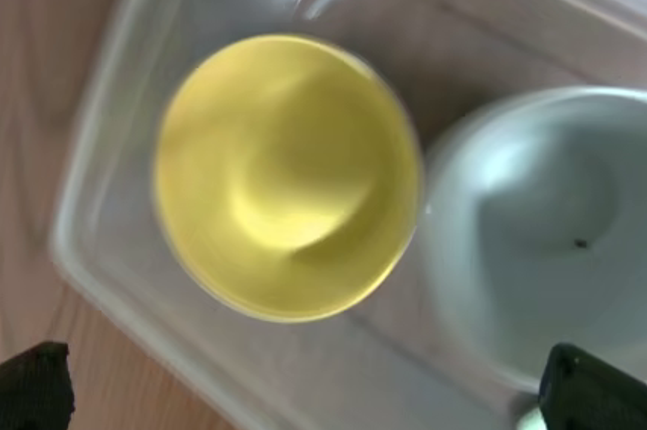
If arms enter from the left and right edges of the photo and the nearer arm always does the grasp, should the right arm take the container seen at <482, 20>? yes
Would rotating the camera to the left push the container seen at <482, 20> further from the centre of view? yes
